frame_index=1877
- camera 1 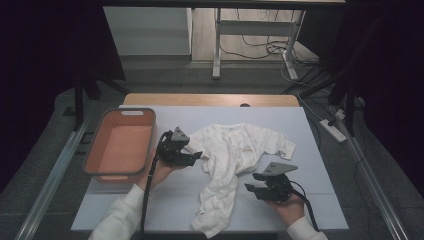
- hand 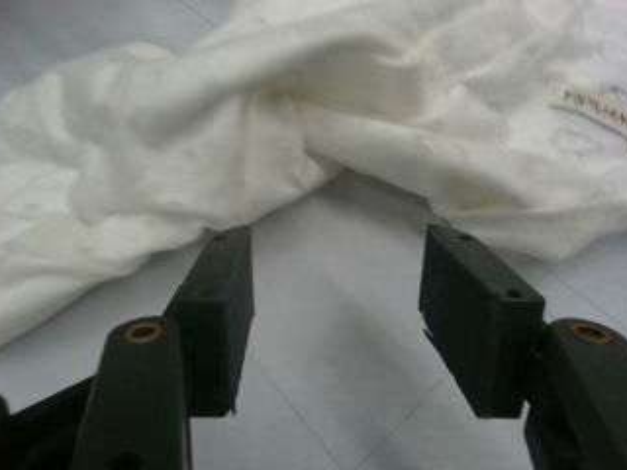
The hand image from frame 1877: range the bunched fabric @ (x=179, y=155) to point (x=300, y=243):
5.4 cm
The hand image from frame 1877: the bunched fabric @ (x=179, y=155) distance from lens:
11.9 cm
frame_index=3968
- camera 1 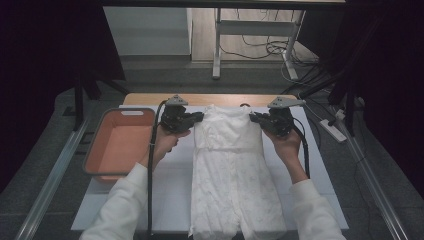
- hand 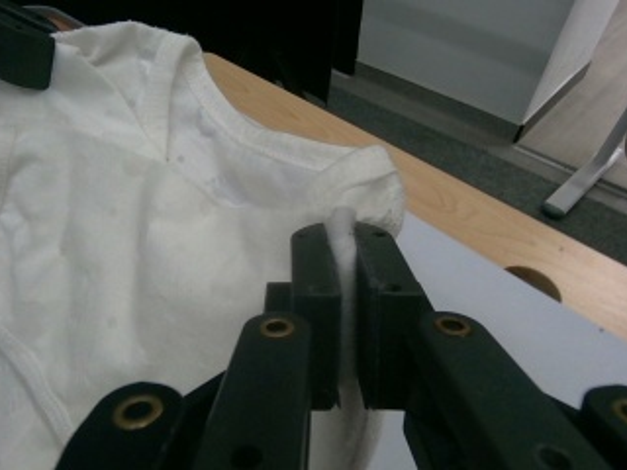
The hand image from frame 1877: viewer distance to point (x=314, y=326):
13.8 cm
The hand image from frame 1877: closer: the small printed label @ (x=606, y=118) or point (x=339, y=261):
Point (x=339, y=261)
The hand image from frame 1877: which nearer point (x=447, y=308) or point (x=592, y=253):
Point (x=447, y=308)
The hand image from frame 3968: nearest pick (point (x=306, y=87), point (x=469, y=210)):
Point (x=469, y=210)
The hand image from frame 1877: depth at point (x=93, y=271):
11.5 cm
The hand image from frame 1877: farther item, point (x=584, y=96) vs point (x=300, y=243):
Point (x=584, y=96)
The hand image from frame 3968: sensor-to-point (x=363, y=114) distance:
167.6 cm
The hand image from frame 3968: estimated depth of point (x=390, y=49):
168.9 cm
